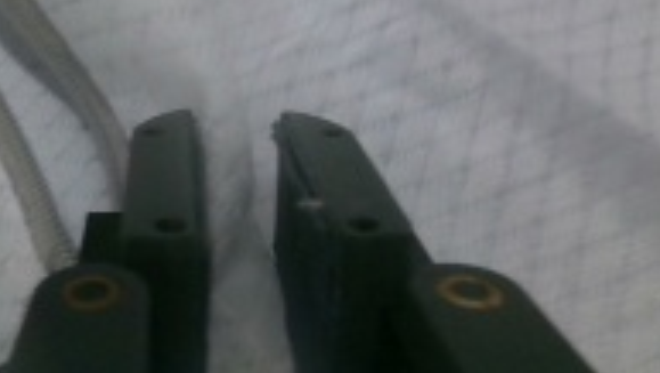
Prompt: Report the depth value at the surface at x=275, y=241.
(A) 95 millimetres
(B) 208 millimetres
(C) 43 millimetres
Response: (A) 95 millimetres

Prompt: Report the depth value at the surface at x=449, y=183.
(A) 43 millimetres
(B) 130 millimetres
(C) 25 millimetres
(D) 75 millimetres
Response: (B) 130 millimetres

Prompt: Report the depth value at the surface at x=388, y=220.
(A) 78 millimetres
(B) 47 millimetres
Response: (A) 78 millimetres

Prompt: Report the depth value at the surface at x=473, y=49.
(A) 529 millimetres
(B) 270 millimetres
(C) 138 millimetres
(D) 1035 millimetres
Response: (C) 138 millimetres

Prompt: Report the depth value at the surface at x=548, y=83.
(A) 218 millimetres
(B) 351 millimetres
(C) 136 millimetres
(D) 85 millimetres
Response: (C) 136 millimetres

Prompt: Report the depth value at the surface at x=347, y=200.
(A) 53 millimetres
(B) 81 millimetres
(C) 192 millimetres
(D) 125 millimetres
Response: (B) 81 millimetres

